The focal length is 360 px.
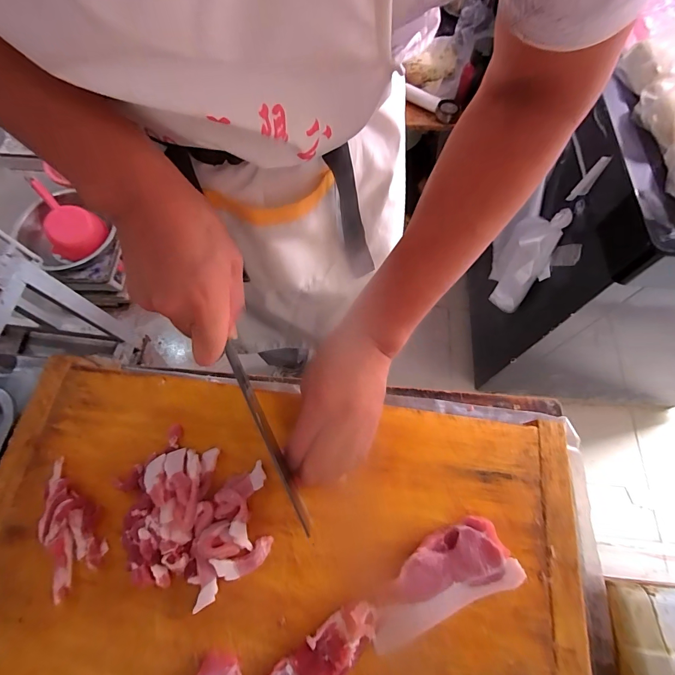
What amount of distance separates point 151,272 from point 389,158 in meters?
0.296

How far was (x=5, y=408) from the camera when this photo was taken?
0.399 m

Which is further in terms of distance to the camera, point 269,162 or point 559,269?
point 559,269

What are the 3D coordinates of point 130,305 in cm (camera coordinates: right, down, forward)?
(-85.1, -13.3, 147.2)

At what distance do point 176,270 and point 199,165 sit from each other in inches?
5.45

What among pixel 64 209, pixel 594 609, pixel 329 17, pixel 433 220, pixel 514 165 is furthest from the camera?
pixel 64 209

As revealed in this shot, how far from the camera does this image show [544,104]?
0.255 meters

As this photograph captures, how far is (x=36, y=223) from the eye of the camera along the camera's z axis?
137.5cm

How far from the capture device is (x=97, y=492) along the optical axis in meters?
0.358

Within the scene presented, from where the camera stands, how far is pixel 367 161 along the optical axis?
395mm

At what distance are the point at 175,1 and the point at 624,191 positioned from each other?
0.676 metres

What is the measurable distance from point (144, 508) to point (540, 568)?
14.82 inches

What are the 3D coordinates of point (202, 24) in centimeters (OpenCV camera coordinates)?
(-5.3, -12.3, 14.1)

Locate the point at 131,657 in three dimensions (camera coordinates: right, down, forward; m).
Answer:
(-0.181, 0.282, 0.315)

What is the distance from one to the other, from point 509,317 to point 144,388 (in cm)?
88.4

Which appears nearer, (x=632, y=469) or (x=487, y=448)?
(x=487, y=448)

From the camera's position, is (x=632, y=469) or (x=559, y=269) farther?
(x=632, y=469)

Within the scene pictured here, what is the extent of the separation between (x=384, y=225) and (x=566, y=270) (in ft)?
1.494

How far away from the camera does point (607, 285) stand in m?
0.582

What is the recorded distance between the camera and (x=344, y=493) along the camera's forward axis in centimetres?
36.3

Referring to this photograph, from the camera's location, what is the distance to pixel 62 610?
32.7 centimetres

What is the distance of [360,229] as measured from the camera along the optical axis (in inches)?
18.28

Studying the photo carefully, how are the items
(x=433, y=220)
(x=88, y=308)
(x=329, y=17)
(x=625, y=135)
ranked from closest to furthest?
1. (x=329, y=17)
2. (x=433, y=220)
3. (x=625, y=135)
4. (x=88, y=308)
